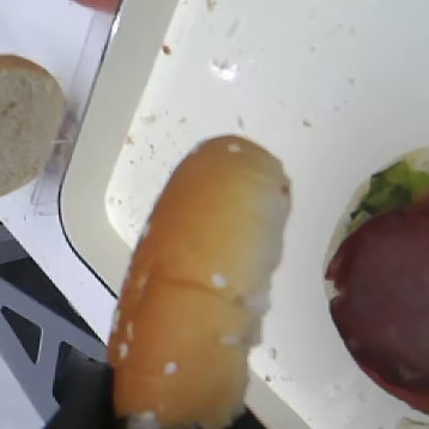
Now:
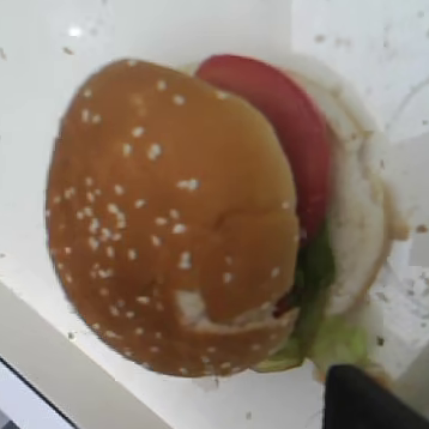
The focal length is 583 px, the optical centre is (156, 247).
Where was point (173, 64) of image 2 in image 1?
[414, 144]
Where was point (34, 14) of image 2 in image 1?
[276, 92]
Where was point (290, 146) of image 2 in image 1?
out of view
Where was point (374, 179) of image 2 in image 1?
out of view
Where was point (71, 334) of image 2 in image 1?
[268, 379]
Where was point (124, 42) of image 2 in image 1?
[364, 121]
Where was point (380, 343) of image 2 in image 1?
out of view
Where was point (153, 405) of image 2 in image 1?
out of view
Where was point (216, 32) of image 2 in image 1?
out of view
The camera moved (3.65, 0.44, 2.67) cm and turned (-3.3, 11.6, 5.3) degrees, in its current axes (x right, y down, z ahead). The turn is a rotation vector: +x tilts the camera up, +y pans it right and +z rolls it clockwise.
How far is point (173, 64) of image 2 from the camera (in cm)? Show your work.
Match in image 1: (414, 144)
Lens distortion: small
With the camera's turn undone = (414, 144) rotated by (3.3, -11.6, -5.3) degrees = (274, 100)
Shift in x = 274 - 173 = 101 px
Pixels from centre = 274 - 156 = 118 px
Depth = (focal length * move right - pixels from centre * move ahead) / shift = (583 * 3.65 - 118 * 2.67) / 101 = (2127.95 - 315.06) / 101 = 1812.89 / 101 = 17.9 cm
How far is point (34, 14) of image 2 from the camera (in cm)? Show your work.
Match in image 1: (276, 92)
Lens distortion: small
With the camera's turn undone = (276, 92) rotated by (3.3, -11.6, -5.3) degrees = (141, 54)
Shift in x = 141 - 34 = 107 px
Pixels from centre = 141 - 156 = -15 px
Depth = (focal length * move right - pixels from centre * move ahead) / shift = (583 * 3.65 - (-15) * 2.67) / 107 = (2127.95 - (-40.05)) / 107 = 2168 / 107 = 20.3 cm
